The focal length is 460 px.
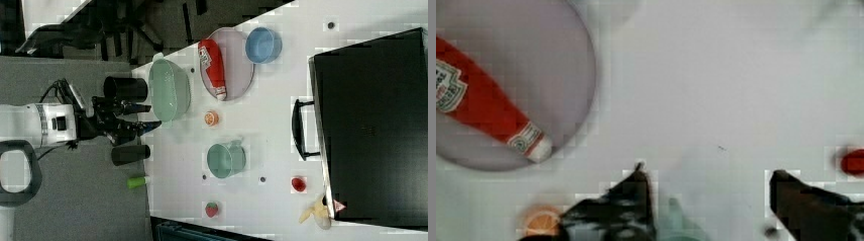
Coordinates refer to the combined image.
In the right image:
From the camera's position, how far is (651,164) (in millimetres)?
604

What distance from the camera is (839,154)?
0.62 m

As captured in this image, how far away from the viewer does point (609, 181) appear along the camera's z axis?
0.60 m

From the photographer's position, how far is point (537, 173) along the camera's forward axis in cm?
59.3

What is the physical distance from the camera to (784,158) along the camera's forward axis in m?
0.61

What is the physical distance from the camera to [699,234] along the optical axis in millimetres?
607

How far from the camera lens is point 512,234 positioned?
591 mm

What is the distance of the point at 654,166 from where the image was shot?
1.981 feet

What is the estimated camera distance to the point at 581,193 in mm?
597
